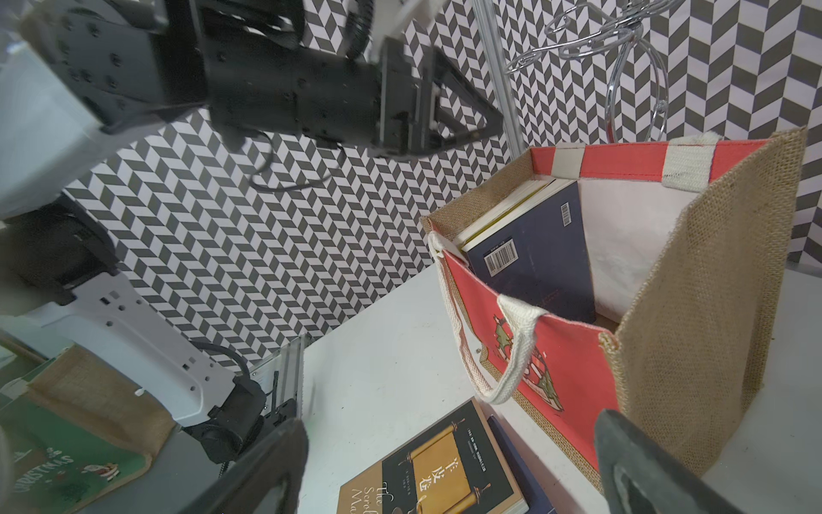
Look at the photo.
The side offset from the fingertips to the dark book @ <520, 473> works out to 9.6cm to the right.
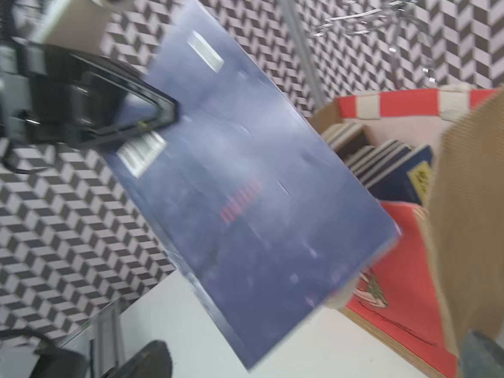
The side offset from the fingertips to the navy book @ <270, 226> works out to 1.3cm to the left.
